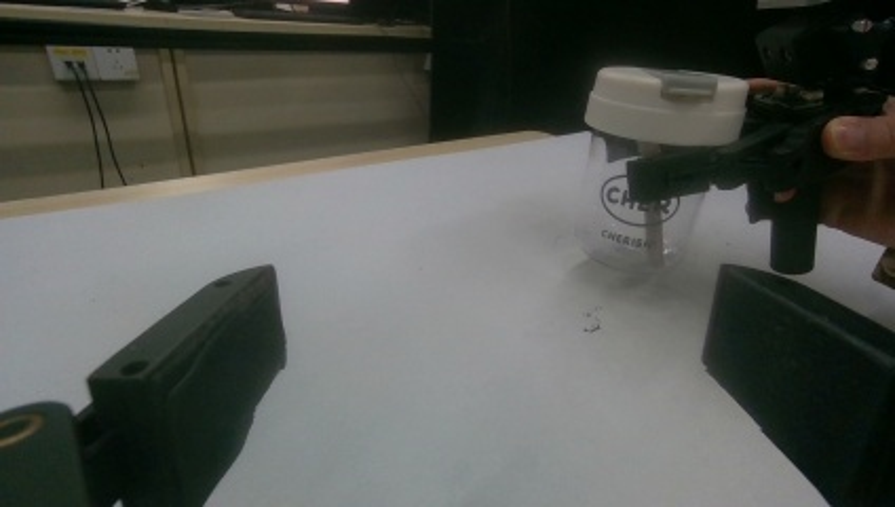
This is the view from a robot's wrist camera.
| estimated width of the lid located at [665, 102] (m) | 0.036 |
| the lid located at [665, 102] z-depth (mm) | 229 |
